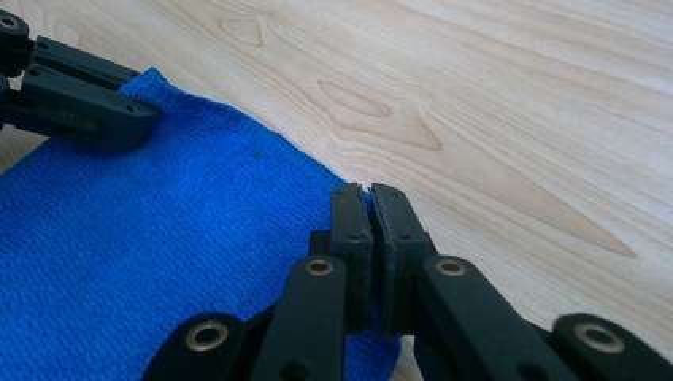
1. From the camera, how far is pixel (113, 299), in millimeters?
94 millimeters
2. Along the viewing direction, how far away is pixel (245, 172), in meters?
0.115 meters
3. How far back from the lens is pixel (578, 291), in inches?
4.3 inches
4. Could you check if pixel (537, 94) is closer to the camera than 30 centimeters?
yes
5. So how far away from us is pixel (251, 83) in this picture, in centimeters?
15.7 centimeters
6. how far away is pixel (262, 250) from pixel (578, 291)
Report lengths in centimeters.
10.0 centimeters
